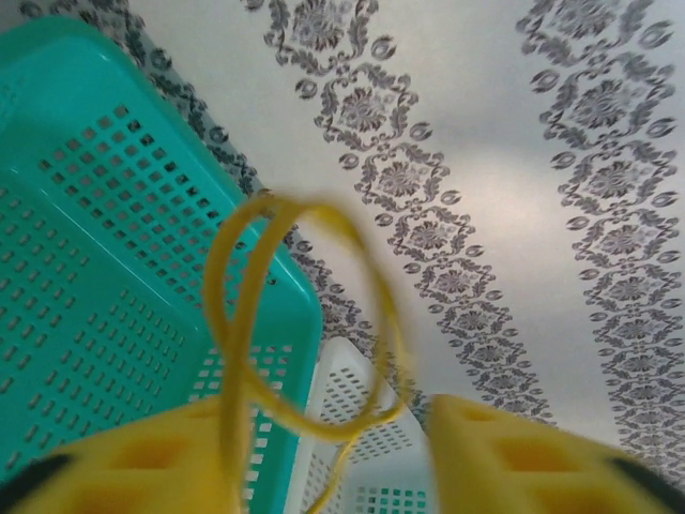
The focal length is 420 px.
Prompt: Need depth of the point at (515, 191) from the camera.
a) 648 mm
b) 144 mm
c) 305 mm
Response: c

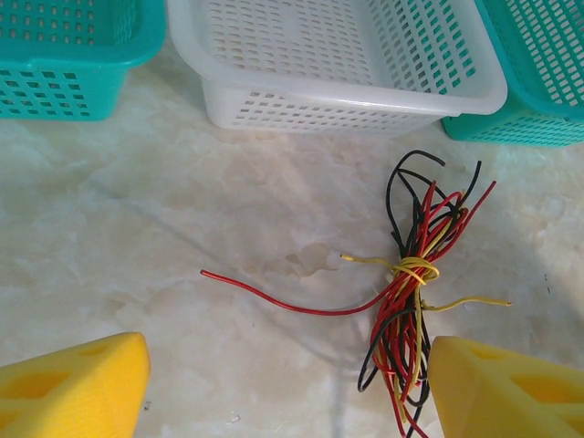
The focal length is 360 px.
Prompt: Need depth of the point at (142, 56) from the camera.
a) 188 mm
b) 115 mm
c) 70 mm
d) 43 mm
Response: a

